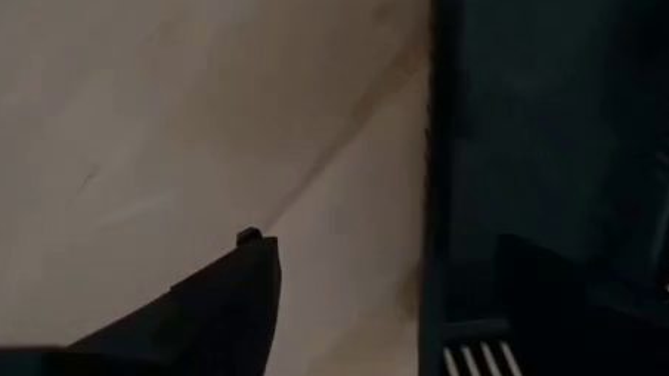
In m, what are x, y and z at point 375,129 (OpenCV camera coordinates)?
(0.012, -0.017, 0.140)

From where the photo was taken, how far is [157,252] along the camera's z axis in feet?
0.504

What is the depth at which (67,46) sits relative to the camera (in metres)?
0.126

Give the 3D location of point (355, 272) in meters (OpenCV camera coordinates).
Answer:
(0.007, 0.028, 0.161)

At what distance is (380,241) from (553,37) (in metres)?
0.081

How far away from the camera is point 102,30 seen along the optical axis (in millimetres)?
125

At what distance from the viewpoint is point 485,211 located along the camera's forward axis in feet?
0.513

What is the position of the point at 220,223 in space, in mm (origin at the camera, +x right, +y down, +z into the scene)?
(-35, 11, 151)

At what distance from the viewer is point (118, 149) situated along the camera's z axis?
139 millimetres

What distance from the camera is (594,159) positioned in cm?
15.3

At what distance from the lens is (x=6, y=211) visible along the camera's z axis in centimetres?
14.4

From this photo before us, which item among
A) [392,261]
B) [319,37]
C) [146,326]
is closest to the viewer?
[146,326]

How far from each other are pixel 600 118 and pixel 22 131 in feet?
0.561

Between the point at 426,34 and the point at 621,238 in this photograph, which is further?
the point at 621,238

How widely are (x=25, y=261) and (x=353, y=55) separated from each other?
119 millimetres

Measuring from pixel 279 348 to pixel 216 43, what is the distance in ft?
0.352

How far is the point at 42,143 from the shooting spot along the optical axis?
136 mm

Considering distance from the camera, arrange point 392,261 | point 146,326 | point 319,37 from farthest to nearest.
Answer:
point 392,261 > point 319,37 > point 146,326

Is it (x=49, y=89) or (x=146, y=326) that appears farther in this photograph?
(x=49, y=89)

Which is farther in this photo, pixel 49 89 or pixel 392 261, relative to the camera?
pixel 392 261

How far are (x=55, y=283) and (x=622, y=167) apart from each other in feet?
0.618

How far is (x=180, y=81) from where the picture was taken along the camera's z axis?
0.432 feet

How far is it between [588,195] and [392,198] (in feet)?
0.223
